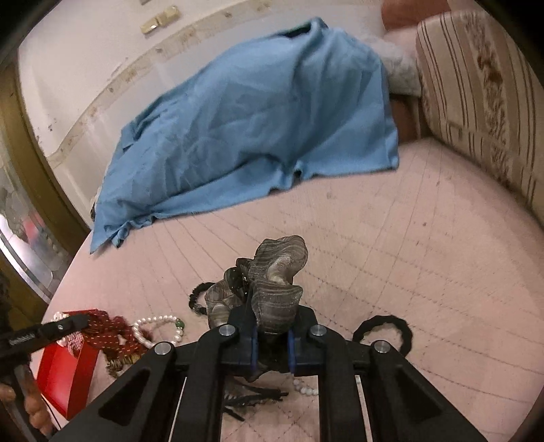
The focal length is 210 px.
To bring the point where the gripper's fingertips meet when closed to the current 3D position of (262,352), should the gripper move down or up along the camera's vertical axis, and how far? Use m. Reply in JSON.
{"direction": "down", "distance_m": 0.018}

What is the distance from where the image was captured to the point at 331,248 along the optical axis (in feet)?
0.859

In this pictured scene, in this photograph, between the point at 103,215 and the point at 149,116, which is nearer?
the point at 103,215

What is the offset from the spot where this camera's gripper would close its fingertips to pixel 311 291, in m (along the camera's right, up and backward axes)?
(0.048, -0.027, -0.097)

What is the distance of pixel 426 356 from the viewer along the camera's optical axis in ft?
0.397

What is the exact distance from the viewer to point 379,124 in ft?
1.140

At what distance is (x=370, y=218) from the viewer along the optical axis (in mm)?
272

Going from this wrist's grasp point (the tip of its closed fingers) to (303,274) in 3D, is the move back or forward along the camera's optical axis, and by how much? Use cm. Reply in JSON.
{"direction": "forward", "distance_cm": 11.9}

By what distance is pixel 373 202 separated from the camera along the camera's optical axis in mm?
294

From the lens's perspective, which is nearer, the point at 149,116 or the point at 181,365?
the point at 181,365

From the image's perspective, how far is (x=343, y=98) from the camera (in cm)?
36.1

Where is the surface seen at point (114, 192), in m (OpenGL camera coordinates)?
(-0.505, 0.137, -0.537)

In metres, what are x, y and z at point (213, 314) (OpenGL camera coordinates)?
(-0.035, -0.051, -0.124)

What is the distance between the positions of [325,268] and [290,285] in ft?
0.540

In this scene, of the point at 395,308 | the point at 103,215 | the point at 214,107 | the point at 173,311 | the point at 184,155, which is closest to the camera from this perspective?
the point at 395,308

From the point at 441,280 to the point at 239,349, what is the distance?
0.724 feet

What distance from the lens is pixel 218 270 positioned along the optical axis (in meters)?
0.304

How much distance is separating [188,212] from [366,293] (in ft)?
1.414

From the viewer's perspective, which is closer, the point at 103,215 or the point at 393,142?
the point at 393,142

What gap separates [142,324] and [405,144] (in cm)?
67.3

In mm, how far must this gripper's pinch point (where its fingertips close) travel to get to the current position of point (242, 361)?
67

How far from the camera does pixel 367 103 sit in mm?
346

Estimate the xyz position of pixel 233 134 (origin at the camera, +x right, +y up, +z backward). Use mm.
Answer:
(-76, 218, -411)

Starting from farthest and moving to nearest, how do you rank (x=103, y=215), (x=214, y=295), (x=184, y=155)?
(x=103, y=215) > (x=184, y=155) > (x=214, y=295)

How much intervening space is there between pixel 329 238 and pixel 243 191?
0.247m

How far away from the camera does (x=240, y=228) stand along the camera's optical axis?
14.41 inches

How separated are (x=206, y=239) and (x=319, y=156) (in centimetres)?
29.7
